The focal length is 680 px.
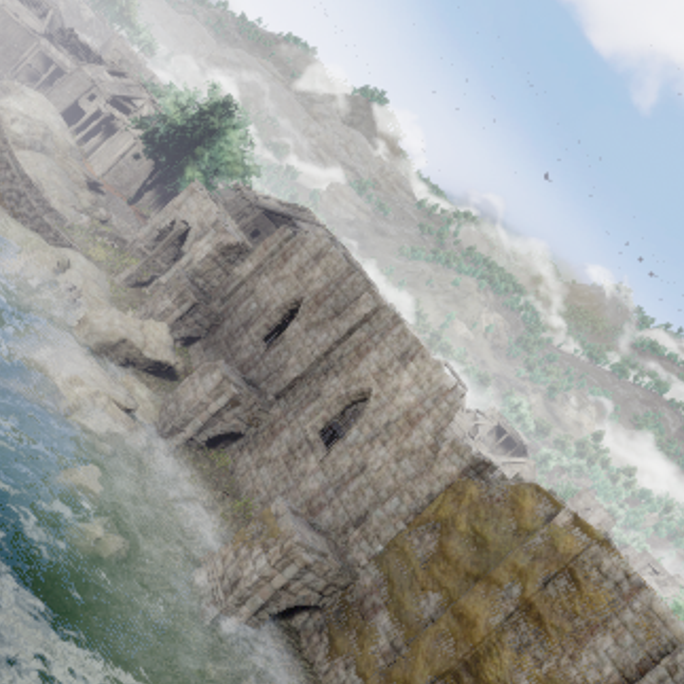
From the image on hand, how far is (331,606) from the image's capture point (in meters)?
22.3

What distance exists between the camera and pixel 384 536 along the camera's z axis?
2249 cm

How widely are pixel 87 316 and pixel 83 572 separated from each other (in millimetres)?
15347

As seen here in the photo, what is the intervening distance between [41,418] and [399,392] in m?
12.7

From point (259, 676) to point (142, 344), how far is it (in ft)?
56.0

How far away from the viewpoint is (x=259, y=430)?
30.0 m

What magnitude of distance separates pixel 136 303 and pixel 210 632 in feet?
74.6

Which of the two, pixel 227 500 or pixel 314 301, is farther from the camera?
pixel 314 301

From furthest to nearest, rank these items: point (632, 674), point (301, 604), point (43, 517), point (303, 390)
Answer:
point (303, 390), point (301, 604), point (43, 517), point (632, 674)

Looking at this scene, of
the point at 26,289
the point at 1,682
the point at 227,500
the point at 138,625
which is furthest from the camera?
the point at 26,289

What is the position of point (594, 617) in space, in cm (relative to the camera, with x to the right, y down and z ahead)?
(683, 746, 1716)

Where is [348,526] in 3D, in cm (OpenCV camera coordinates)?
(31, 669, 2393)

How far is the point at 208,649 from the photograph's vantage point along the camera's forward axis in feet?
63.9

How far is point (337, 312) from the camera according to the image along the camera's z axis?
3176 cm

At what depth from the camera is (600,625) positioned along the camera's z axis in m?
16.9

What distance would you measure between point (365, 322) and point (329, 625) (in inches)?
520

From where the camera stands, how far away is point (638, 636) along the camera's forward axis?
16259 millimetres

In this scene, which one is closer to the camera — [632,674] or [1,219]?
[632,674]

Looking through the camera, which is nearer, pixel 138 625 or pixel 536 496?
pixel 138 625

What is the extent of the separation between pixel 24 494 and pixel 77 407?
6094mm

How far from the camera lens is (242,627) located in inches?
835

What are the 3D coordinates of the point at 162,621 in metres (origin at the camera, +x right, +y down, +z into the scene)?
(-5.05, 8.04, 19.33)

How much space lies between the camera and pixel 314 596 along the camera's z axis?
71.3ft
